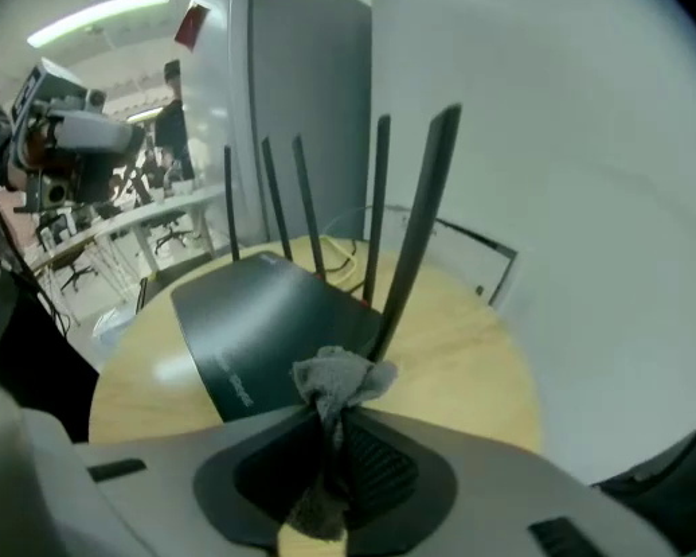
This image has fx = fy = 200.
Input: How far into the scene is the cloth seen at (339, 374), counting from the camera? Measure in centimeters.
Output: 9.8 cm
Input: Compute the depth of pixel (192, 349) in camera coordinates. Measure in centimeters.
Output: 15.4 cm
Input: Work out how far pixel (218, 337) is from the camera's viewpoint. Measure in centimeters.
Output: 16.9 cm
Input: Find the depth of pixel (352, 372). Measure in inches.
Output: 3.9 in
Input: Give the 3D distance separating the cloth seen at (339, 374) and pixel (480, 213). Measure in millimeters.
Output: 390 mm
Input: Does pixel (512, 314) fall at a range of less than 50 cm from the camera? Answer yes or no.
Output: yes
